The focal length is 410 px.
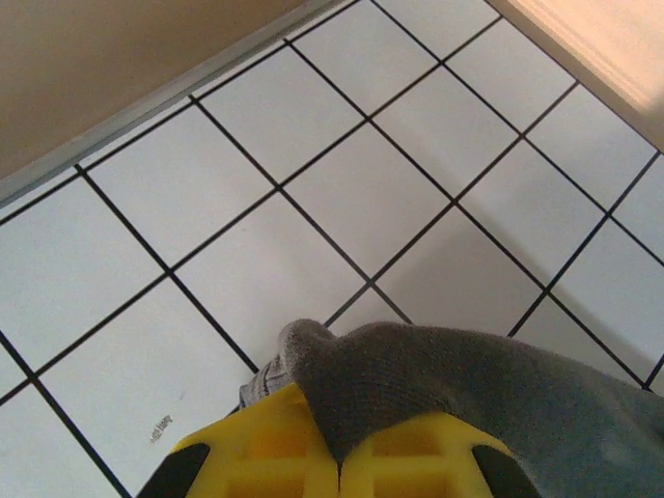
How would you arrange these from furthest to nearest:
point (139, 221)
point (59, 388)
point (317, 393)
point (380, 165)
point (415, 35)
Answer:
point (415, 35) > point (380, 165) > point (139, 221) > point (59, 388) > point (317, 393)

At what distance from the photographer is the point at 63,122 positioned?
0.297 metres

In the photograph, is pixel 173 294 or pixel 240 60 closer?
pixel 173 294

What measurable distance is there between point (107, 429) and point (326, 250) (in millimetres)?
179

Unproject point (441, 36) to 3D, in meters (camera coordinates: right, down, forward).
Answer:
(0.106, -0.204, 0.387)

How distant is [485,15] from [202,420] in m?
0.440

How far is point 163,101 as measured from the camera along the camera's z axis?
1.055 feet

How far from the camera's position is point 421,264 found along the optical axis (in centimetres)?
31.0

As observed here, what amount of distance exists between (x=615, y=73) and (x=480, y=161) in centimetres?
17.0

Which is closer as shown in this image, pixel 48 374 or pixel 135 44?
pixel 48 374

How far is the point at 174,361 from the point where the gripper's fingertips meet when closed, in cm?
20.1

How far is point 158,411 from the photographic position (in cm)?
25.2

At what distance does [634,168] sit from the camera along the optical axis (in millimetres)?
371

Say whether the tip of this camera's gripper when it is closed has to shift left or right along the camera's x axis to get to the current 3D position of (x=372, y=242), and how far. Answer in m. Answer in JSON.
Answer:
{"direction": "right", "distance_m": 0.031}

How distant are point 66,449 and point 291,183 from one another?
22.4cm

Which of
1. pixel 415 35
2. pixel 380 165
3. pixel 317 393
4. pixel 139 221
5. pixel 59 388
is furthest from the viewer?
pixel 415 35

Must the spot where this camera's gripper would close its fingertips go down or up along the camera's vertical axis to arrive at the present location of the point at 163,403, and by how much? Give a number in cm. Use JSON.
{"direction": "down", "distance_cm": 6.0}

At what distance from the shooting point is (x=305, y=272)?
0.966ft

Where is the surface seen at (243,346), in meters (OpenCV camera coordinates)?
(-0.058, 0.063, 0.272)

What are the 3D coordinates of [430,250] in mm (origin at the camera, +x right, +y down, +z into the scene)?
(77, -1, 315)

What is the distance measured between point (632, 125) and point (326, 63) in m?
0.296

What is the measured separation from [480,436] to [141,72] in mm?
349

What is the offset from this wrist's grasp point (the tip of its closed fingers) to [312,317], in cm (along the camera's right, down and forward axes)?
(-1.3, 1.2, 19.1)

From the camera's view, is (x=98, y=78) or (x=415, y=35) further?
(x=415, y=35)

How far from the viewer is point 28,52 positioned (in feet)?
0.844

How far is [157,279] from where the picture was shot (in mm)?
277

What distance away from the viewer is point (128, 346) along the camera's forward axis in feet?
0.858
